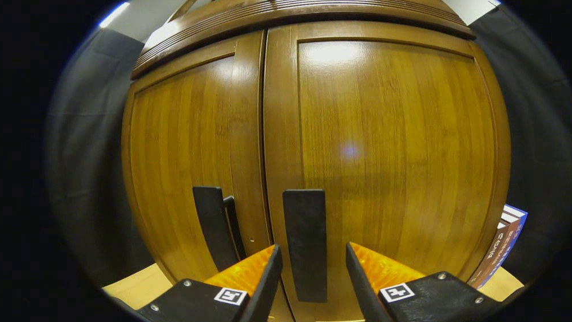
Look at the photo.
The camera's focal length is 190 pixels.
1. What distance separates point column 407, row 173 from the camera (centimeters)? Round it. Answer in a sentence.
Point column 407, row 173 is at a depth of 14 centimeters.
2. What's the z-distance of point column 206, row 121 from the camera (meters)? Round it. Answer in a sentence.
Point column 206, row 121 sits 0.17 meters from the camera.
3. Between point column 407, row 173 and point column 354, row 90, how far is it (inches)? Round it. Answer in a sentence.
The distance separating point column 354, row 90 and point column 407, row 173 is roughly 4 inches.
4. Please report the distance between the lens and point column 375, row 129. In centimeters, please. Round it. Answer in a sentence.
From the lens, point column 375, row 129 is about 14 centimeters away.
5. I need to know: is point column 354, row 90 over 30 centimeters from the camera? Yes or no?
no
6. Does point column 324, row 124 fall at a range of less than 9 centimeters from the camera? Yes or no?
no
